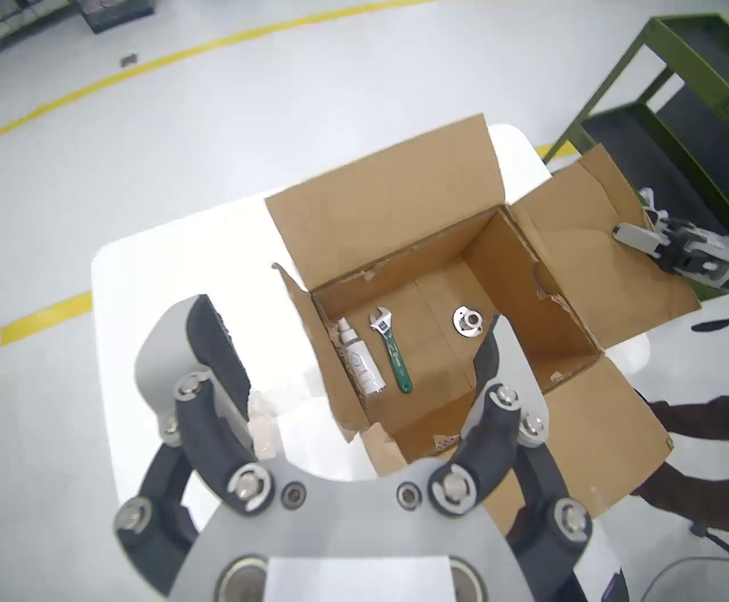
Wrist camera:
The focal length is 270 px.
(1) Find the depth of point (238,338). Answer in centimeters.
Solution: roughly 49.4 cm
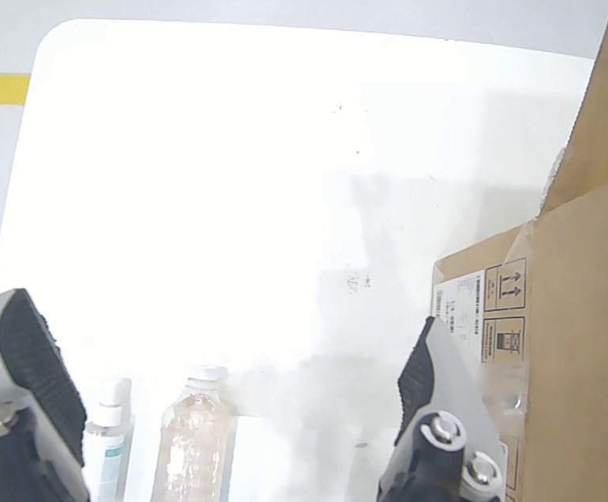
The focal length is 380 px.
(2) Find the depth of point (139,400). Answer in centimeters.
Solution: roughly 36.6 cm
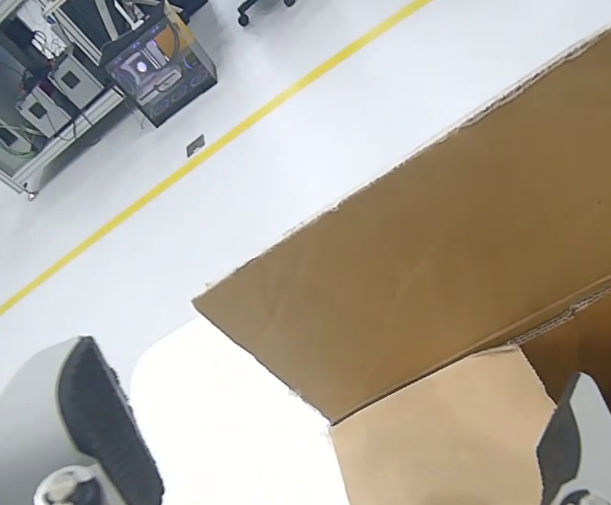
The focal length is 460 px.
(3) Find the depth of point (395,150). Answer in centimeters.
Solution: roughly 165.6 cm
